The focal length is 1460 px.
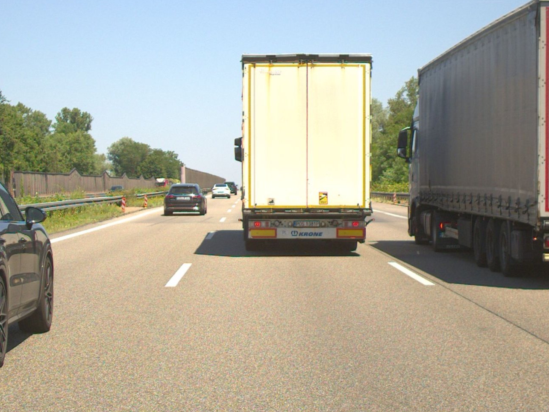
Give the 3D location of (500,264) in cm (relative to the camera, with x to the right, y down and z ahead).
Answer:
(374, 96, 2439)

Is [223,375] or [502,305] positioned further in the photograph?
[502,305]

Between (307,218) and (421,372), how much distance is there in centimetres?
1817

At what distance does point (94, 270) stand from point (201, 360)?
12.8 metres

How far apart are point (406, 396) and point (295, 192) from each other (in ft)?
58.0

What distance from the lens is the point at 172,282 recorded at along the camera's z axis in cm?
2152

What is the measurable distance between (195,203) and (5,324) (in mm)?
53093

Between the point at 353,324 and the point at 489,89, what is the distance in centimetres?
1089

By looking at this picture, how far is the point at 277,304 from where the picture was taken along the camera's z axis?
710 inches

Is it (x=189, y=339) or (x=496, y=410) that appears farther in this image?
(x=189, y=339)

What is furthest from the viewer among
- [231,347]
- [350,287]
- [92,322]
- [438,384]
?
[350,287]

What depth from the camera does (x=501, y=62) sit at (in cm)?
2414

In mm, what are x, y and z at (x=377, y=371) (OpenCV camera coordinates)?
(815, 1301, 11668)

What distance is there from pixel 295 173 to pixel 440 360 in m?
15.5

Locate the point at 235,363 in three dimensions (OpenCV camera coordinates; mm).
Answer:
(-322, 1294, 12153)

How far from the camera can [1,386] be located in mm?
10798

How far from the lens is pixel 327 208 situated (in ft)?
91.9

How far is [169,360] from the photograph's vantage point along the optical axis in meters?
12.5

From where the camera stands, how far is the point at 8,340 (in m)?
12.4

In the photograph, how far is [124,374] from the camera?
11.6 m

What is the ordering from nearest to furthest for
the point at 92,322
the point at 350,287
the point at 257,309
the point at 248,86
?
the point at 92,322 < the point at 257,309 < the point at 350,287 < the point at 248,86

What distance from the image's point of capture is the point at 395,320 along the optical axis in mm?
16010

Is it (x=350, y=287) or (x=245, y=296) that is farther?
(x=350, y=287)
